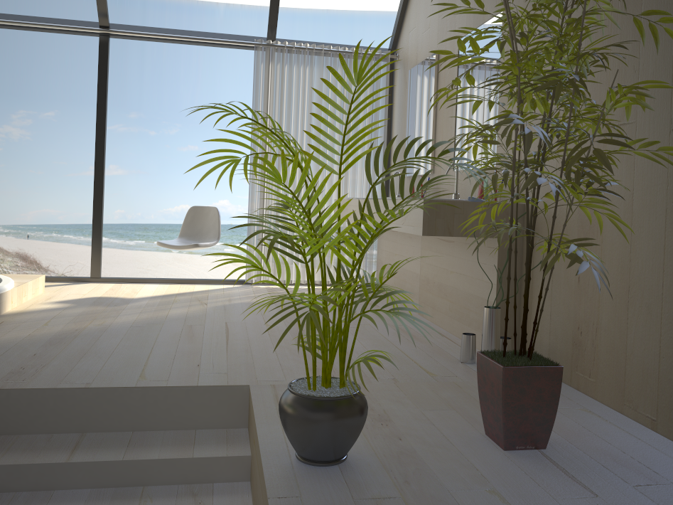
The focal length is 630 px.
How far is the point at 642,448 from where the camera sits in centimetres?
204

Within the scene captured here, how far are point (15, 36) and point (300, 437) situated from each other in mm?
14691

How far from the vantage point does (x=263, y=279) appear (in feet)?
17.9

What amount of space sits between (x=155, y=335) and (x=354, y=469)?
189cm

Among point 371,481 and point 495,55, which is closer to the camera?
point 371,481

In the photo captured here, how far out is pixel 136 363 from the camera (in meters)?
2.82

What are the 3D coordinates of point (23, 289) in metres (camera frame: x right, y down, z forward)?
(-2.06, 0.24, 4.19)

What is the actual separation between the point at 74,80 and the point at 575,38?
14613 mm

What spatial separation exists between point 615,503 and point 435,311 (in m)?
2.37

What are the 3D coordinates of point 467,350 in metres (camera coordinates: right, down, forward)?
(0.63, 0.46, 3.03)

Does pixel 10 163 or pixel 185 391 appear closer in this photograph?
pixel 185 391

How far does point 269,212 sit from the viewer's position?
17.6 feet

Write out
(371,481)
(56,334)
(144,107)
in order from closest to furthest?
1. (371,481)
2. (56,334)
3. (144,107)

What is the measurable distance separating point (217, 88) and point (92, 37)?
9.96 feet

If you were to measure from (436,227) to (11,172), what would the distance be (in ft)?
43.7

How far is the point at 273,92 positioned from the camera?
529cm

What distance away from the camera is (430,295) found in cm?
411

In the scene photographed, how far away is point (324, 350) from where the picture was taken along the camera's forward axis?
6.00ft

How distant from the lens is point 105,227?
48.8 feet

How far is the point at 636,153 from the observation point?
179 centimetres

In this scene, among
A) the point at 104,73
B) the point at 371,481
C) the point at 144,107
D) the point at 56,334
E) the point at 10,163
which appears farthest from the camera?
the point at 144,107

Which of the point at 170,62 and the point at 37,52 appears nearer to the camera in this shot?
the point at 37,52

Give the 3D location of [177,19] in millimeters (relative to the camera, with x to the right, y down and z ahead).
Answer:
(-3853, -5626, 14922)
